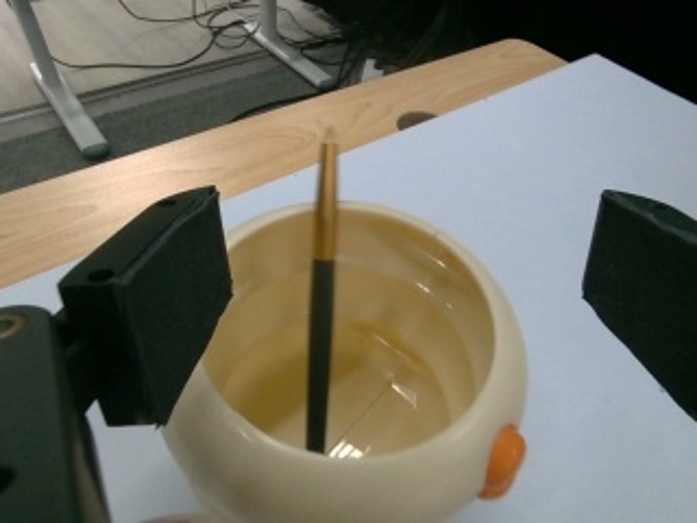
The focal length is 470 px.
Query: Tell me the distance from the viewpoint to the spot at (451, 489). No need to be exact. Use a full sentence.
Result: The spot at (451, 489) lies at roughly 4 in from the camera.
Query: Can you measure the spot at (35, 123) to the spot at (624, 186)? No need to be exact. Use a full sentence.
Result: Going straight from the spot at (35, 123) to the spot at (624, 186) covers 63 in.
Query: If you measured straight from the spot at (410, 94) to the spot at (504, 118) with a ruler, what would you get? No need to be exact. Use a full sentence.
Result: Going straight from the spot at (410, 94) to the spot at (504, 118) covers 4 in.
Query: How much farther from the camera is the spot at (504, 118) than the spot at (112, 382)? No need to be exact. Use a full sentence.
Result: Along the optical axis, the spot at (504, 118) is offset behind the spot at (112, 382) by 12 in.
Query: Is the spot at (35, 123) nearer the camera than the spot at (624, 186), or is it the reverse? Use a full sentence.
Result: In the depth comparison of the spot at (35, 123) and the spot at (624, 186), the closer one is the spot at (624, 186).
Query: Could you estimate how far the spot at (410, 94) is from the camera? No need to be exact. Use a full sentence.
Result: Relative to the camera, the spot at (410, 94) sits at a depth of 17 in.
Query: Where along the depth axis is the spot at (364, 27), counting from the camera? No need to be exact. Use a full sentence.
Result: Looking through the camera, the spot at (364, 27) is about 75 in away.
